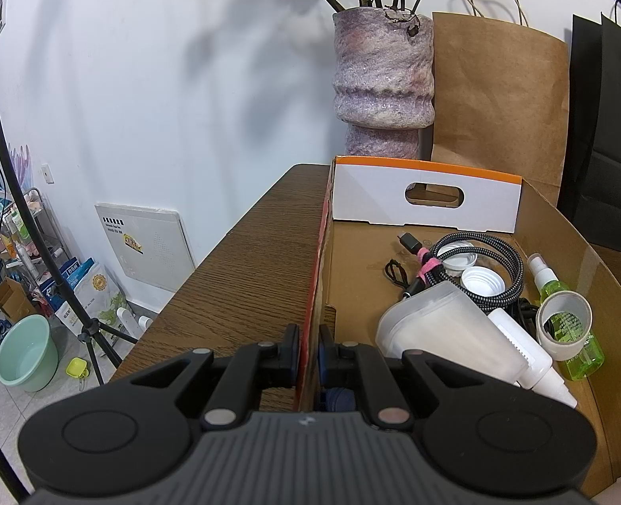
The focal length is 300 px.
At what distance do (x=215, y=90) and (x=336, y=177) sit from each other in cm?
36.4

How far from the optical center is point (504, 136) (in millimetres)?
313

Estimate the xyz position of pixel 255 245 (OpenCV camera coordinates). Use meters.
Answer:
(-0.058, -0.007, 0.308)

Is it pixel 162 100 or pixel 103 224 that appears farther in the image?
pixel 103 224

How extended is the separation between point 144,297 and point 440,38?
1.221 m

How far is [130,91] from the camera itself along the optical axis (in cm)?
53.2

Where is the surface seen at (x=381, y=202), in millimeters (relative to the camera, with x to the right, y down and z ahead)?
(75, -53, 306)

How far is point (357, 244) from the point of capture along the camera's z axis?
29.3cm

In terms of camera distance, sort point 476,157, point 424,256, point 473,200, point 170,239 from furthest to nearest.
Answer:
point 170,239 → point 476,157 → point 473,200 → point 424,256

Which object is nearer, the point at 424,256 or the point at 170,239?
the point at 424,256

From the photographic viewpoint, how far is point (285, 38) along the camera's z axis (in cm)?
39.5

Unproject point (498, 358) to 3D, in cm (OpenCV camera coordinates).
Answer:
(10.8, 6.0, 13.8)

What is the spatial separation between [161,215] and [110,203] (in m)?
0.254

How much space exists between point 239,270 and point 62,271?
4.531ft

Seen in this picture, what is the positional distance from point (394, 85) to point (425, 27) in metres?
0.092

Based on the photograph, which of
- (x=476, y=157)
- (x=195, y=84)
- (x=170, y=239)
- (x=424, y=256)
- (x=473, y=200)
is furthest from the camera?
(x=170, y=239)

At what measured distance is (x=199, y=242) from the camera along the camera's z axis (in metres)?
0.746

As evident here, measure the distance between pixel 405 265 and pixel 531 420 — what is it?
0.750ft

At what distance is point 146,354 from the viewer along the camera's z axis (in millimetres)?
199

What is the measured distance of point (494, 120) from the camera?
1.021 feet

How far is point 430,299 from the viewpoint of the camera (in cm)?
17.4

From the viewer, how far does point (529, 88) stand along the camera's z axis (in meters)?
0.265

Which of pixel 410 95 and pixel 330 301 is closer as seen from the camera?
pixel 330 301
